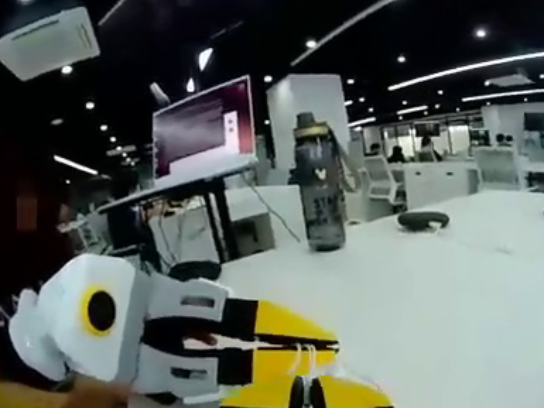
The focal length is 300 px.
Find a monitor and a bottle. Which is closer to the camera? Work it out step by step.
Monitor: at (204, 130), depth ≈ 74.7 cm
Bottle: at (317, 153), depth ≈ 49.3 cm
Depths: 49.3 < 74.7
Closer to the camera: bottle
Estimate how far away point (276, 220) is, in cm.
222.4
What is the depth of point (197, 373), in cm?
16.2
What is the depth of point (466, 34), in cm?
305.9
